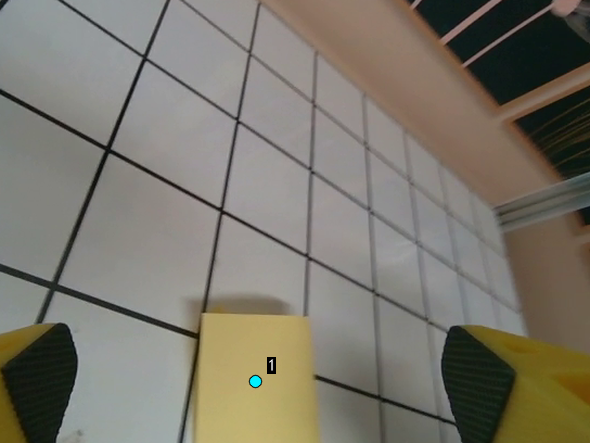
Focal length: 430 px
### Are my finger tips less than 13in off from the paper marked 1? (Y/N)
Y

